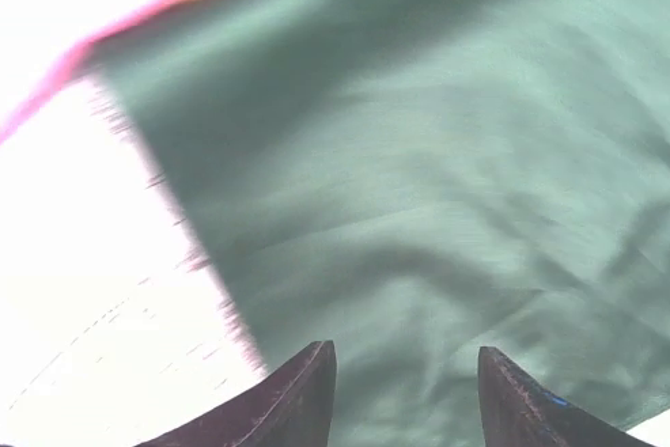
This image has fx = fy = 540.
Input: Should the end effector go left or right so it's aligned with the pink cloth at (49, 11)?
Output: Going by the photo, left.
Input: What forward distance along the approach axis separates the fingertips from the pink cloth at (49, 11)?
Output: Roughly 3.4 in ahead of the tips.
